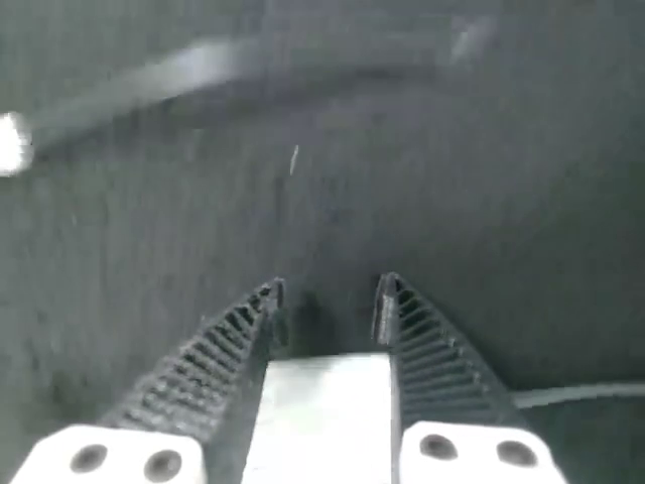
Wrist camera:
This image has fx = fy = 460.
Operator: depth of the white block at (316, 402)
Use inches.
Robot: 5.3
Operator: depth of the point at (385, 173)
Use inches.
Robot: 4.9
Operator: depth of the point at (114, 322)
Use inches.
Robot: 5.9
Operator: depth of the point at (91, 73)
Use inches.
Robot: 5.7
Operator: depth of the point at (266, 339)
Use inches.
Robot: 4.6
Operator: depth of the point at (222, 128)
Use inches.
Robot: 5.4
